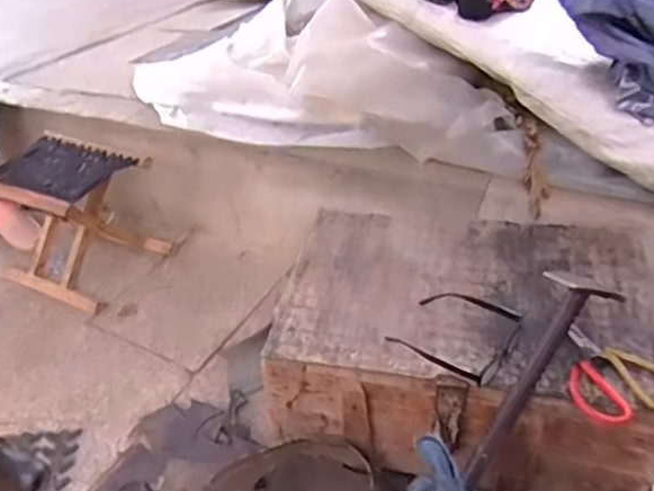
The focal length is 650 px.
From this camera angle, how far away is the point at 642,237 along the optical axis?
105.7cm

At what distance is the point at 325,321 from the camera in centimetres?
94.1

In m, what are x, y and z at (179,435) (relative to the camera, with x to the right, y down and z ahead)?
(-0.240, 0.309, 1.040)

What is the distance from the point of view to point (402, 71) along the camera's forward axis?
45.40 inches

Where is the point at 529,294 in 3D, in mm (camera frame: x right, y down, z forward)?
(291, 71, 970)

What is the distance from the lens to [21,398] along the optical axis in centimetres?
115.3

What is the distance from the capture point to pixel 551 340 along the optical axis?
0.798 meters

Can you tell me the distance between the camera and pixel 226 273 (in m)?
1.463

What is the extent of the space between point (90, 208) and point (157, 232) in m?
0.206

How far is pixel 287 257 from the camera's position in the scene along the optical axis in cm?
144.1

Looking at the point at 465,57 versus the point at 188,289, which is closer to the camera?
the point at 465,57

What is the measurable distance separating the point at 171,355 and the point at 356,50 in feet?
2.180

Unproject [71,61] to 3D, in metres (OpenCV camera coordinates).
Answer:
(-0.790, -0.569, 1.967)

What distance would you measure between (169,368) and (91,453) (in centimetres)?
21.7

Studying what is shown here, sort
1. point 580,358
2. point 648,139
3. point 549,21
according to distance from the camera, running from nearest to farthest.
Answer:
point 580,358, point 648,139, point 549,21

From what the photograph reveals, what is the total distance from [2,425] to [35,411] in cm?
5.8

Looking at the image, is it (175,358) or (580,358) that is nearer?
(580,358)

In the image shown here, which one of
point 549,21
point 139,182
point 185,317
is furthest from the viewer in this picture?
point 139,182

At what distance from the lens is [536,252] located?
104.0 cm

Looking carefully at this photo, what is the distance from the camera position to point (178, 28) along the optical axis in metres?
2.242

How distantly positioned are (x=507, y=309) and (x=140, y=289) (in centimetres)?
83.4

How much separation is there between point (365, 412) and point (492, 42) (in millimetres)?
654

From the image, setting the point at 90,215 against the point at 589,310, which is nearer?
the point at 589,310
